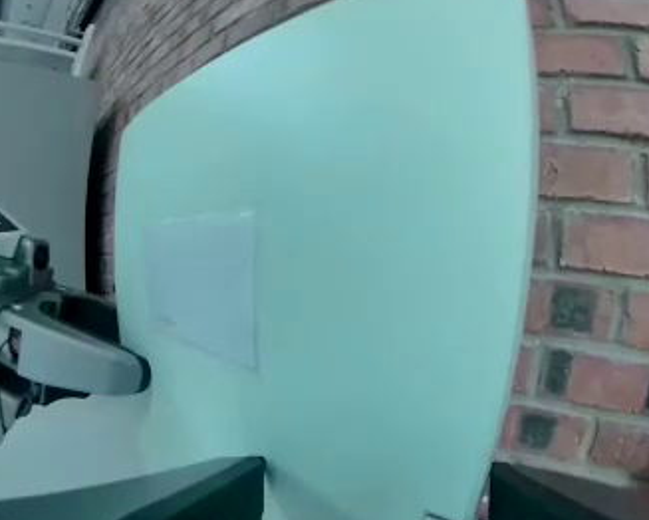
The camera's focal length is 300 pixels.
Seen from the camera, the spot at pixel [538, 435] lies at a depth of 19.4 cm.
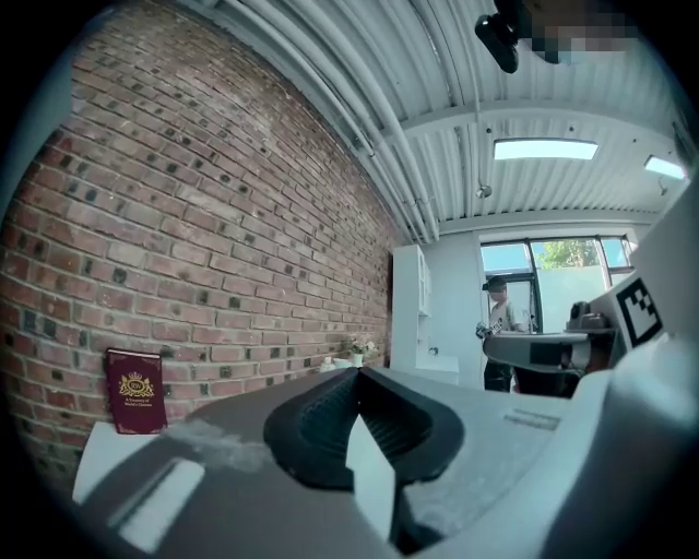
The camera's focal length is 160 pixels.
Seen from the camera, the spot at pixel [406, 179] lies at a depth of 151.9 cm.
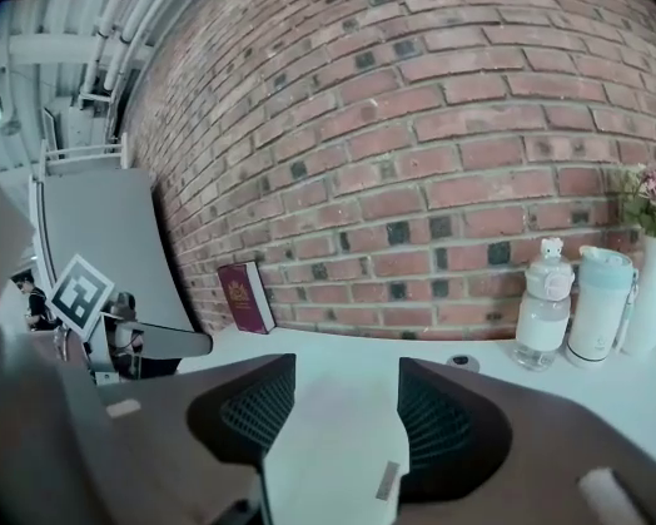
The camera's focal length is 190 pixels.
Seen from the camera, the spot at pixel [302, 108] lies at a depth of 34.0 cm.
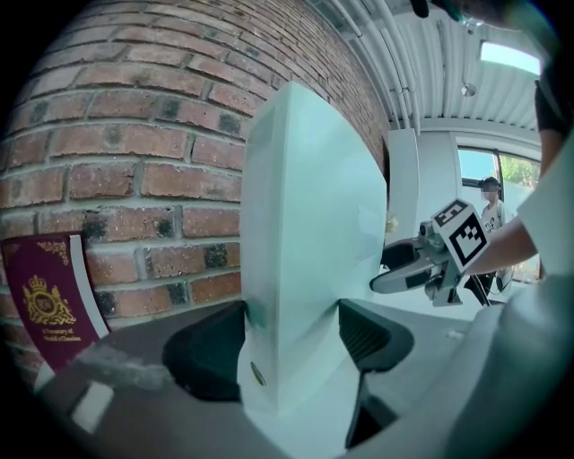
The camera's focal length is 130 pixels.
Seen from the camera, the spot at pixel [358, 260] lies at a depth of 10.6 cm.
